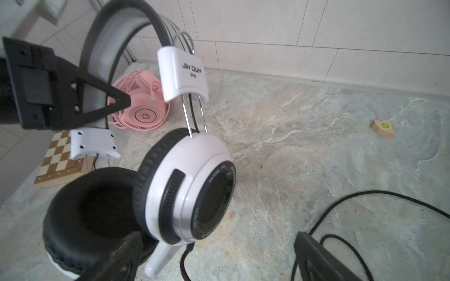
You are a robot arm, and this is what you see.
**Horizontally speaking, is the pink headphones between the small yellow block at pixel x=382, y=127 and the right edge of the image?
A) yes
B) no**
B

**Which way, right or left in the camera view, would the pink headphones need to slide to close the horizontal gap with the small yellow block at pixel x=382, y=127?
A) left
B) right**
B

